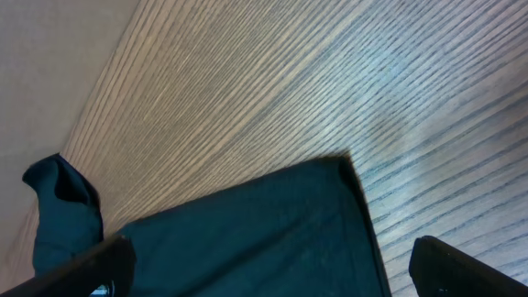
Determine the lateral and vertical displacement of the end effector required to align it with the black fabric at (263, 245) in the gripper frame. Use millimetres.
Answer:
9 left; 123 down
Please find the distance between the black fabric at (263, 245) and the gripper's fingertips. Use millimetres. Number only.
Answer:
180
